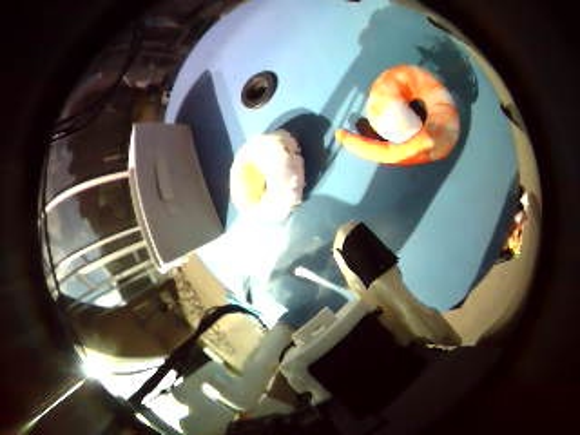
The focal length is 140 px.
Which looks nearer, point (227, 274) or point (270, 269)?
point (270, 269)

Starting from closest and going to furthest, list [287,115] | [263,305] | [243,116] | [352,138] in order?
1. [352,138]
2. [287,115]
3. [243,116]
4. [263,305]

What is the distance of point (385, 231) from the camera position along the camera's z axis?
15.9 centimetres

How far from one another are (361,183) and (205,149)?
1.065 feet

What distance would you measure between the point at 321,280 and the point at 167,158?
0.398 m

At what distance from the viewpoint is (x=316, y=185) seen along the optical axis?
186 mm

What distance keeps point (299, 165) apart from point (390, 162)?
9.7cm

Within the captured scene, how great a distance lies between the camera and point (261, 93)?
0.578 feet

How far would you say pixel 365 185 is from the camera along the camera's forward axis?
0.516 ft

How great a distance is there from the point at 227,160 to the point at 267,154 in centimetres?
15.5

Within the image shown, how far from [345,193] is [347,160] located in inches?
1.65

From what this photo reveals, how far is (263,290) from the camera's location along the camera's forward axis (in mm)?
317

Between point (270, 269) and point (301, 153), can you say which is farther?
point (270, 269)

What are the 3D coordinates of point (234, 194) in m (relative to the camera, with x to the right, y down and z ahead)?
(-0.075, -0.027, 0.184)

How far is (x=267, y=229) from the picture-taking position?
249 millimetres

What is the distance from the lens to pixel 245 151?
153 mm

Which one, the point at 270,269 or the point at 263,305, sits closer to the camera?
the point at 270,269

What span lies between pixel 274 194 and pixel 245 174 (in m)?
0.045

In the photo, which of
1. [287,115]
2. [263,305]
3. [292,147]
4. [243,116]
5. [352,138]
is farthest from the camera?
[263,305]

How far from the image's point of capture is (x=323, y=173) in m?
0.177

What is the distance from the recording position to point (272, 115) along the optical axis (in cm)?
18.1

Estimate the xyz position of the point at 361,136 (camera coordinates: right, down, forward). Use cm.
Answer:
(7.4, -7.9, 11.8)

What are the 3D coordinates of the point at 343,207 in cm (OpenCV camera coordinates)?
(7.4, -0.9, 17.8)
